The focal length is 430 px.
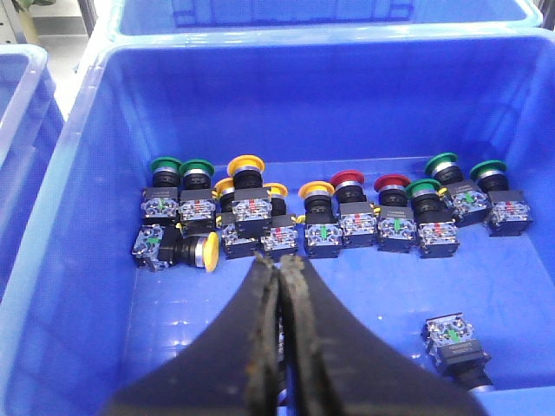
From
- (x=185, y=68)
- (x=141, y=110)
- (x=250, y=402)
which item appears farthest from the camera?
(x=141, y=110)

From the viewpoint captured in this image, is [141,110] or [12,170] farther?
[141,110]

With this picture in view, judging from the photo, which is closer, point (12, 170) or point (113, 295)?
point (12, 170)

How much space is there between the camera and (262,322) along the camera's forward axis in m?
0.079

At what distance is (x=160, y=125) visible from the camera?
0.441m

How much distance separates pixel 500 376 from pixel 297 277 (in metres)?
0.337

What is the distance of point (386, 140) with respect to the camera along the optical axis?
484 millimetres

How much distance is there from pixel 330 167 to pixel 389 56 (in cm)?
14.5

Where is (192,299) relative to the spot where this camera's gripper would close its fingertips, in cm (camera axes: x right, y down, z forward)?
(-7.8, 6.7, 27.7)

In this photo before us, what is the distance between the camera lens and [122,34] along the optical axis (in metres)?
0.414

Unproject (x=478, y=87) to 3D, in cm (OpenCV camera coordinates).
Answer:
(20.2, -10.4, 43.6)

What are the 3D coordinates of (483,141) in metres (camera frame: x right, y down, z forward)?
(0.235, -0.056, 0.494)

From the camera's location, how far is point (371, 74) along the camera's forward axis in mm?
412

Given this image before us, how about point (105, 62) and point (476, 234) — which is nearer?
point (105, 62)

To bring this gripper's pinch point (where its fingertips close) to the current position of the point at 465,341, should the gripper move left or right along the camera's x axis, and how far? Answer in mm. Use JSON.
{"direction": "right", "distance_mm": 150}

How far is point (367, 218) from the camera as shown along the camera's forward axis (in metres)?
0.424

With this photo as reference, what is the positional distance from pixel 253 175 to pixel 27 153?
0.625ft

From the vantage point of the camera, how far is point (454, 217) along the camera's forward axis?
0.438 m

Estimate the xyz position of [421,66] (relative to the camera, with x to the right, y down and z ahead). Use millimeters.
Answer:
(136, -118, 411)

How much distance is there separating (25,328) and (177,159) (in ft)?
0.849

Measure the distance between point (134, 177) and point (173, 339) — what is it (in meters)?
0.158

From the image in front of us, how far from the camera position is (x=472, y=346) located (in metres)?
0.341

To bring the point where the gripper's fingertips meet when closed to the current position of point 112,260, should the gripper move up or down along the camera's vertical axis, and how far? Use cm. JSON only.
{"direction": "down", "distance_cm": 2.4}

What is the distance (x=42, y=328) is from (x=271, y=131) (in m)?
0.289

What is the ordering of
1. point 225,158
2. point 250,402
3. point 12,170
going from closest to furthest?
point 250,402
point 12,170
point 225,158

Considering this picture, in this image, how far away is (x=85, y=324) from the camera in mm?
292

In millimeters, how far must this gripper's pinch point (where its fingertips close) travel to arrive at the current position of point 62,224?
205
